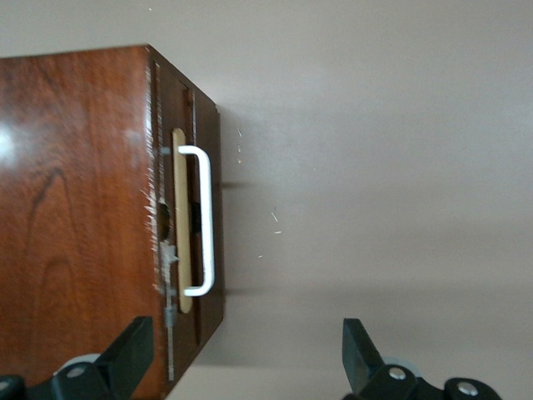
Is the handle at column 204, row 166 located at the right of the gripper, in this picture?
No.

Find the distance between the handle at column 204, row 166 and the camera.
34.4 centimeters.

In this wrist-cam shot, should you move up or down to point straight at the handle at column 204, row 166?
Up.

